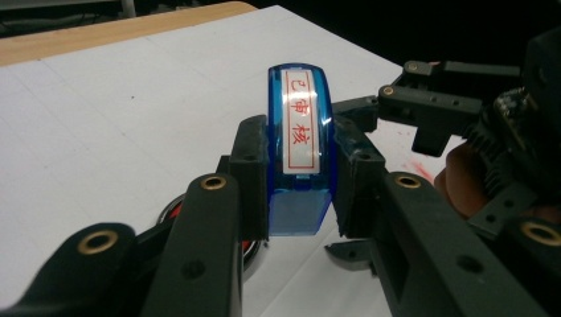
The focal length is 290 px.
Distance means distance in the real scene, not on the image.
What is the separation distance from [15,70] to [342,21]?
1.798 feet

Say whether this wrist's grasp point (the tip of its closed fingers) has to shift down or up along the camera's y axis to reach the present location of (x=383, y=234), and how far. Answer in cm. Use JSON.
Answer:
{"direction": "down", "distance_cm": 2.6}

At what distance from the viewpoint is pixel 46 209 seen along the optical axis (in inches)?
7.50

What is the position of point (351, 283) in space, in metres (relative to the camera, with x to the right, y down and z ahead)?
(0.048, 0.085, 0.195)

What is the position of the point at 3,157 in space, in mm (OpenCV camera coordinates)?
(-206, -1, 211)

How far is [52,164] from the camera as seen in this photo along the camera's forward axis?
0.706 ft

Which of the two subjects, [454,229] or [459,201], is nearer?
[454,229]

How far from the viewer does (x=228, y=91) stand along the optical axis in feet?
1.06

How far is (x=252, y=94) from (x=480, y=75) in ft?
0.75

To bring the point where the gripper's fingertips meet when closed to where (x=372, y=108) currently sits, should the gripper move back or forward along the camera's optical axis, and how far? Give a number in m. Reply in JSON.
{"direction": "forward", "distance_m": 0.049}

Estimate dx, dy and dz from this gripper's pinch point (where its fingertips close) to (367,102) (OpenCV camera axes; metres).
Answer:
(0.044, -0.027, 0.054)

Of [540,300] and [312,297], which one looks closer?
[540,300]

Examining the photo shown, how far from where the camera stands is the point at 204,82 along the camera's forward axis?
329 millimetres

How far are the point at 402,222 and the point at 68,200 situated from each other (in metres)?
0.22

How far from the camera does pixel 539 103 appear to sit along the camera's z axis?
12.8cm

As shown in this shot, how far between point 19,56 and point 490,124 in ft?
1.44

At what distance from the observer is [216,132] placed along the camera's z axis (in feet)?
0.90

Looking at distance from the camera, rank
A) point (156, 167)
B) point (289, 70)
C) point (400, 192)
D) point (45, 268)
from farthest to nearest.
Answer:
1. point (156, 167)
2. point (289, 70)
3. point (400, 192)
4. point (45, 268)

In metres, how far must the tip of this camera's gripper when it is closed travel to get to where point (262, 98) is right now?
0.23

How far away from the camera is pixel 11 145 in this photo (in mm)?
220

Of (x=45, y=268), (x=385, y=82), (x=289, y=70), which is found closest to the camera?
(x=45, y=268)

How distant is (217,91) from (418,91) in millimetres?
224

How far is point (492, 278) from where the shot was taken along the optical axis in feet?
0.16

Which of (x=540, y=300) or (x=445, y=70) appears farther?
(x=445, y=70)

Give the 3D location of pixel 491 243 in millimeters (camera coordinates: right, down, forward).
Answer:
(49, 20, 66)

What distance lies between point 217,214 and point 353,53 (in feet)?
1.50

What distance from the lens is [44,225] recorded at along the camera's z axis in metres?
0.18
